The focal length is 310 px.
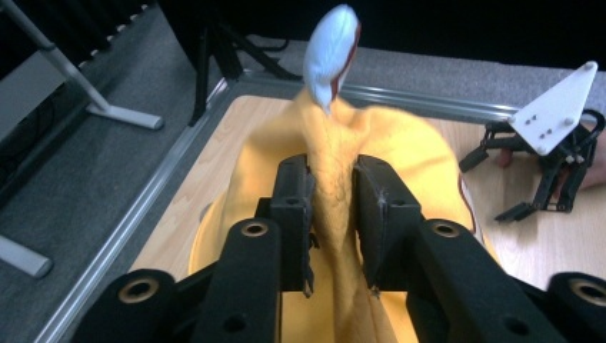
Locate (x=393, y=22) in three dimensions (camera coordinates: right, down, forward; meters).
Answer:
(0.379, -0.627, 1.292)

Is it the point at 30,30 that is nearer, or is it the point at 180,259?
the point at 180,259

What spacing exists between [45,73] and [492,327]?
5.862 feet

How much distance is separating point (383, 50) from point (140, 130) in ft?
4.07

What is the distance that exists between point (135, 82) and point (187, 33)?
23.58 inches

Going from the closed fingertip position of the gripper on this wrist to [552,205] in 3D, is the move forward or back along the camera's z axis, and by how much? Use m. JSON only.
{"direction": "forward", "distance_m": 0.239}

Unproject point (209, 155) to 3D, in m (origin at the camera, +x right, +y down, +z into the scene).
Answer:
(-0.161, -0.029, 0.532)

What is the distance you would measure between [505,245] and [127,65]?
205.0cm

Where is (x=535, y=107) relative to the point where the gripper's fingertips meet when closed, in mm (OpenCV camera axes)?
(236, -75, 212)

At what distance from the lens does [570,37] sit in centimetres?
111.3

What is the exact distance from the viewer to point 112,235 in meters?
1.19

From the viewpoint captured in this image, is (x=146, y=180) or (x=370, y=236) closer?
(x=370, y=236)

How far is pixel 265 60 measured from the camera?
138.4 cm

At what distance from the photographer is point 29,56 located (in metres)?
1.30

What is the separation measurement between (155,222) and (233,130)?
2.712 feet

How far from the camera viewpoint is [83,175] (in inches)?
54.57

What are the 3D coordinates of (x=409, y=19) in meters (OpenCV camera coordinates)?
(0.432, -0.621, 1.255)

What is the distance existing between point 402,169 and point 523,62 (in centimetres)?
147.5

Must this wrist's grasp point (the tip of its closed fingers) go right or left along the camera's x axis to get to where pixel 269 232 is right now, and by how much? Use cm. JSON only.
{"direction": "left", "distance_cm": 1.7}

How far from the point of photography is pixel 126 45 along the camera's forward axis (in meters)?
1.94

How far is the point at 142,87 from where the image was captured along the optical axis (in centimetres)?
166.7

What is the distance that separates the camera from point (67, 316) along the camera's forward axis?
1039 mm

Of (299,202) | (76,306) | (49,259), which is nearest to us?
(299,202)

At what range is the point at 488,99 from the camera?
1.28m

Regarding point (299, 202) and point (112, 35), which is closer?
point (299, 202)

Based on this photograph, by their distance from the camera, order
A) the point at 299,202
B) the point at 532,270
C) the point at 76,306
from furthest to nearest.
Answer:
the point at 76,306, the point at 532,270, the point at 299,202

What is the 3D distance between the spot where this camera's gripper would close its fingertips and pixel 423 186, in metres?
0.05
